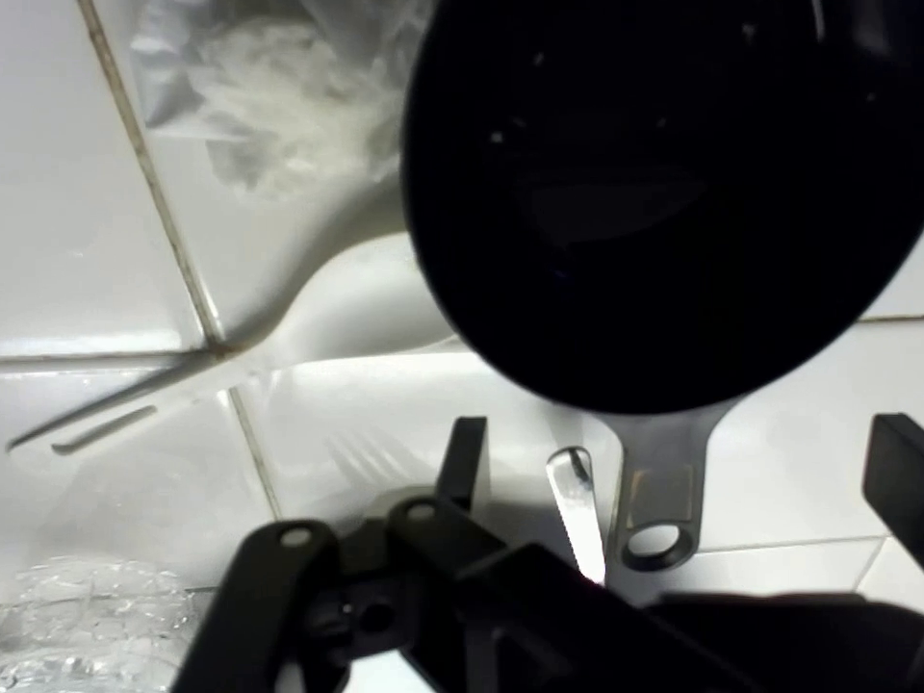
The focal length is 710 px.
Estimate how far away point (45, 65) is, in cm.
13.1
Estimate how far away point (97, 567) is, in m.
0.235
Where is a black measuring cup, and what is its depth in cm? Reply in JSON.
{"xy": [679, 155], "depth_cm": 15.1}
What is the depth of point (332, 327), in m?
0.173
